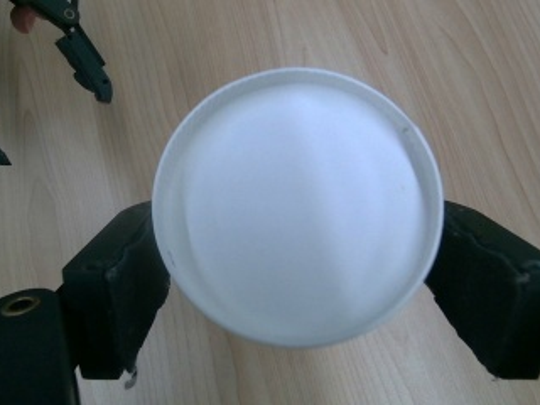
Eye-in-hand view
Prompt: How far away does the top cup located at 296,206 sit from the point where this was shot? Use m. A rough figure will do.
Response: approximately 0.08 m

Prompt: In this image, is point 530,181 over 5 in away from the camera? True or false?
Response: true

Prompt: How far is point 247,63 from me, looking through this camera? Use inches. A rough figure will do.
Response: approximately 11 in

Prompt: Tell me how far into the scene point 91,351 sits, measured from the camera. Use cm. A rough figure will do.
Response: approximately 7 cm

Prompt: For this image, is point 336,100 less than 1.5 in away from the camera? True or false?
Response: false

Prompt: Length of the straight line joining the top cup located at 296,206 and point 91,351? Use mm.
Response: approximately 49 mm

